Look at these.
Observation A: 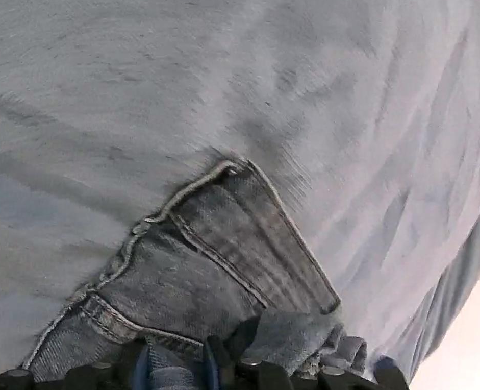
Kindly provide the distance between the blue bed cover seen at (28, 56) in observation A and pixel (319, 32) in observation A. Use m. 0.120
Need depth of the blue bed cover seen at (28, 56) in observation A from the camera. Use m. 0.094
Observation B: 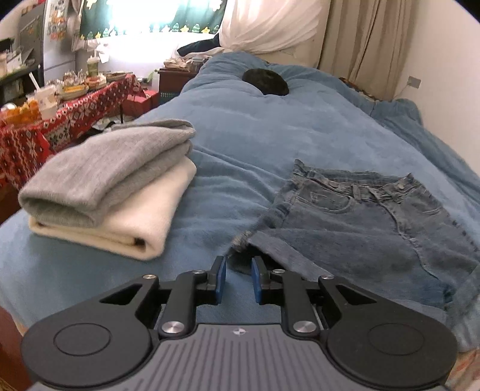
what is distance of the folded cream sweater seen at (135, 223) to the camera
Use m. 0.168
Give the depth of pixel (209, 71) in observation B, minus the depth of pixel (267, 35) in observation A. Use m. 1.177
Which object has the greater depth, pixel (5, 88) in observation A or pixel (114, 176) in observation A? pixel (114, 176) in observation A
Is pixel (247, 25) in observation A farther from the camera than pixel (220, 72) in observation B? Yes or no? No.
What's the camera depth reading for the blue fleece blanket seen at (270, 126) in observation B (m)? 0.593
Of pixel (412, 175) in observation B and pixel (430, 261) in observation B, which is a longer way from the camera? pixel (412, 175) in observation B
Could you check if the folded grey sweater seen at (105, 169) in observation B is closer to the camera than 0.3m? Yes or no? Yes.
